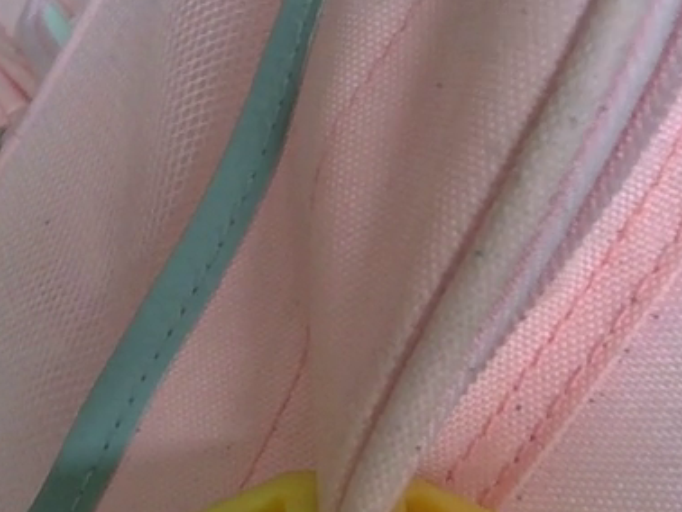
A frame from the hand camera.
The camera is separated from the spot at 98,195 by 13 centimetres.
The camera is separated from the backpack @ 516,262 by 8 centimetres.
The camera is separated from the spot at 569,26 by 8 centimetres.
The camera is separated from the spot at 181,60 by 12 centimetres.
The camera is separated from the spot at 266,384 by 10 centimetres.
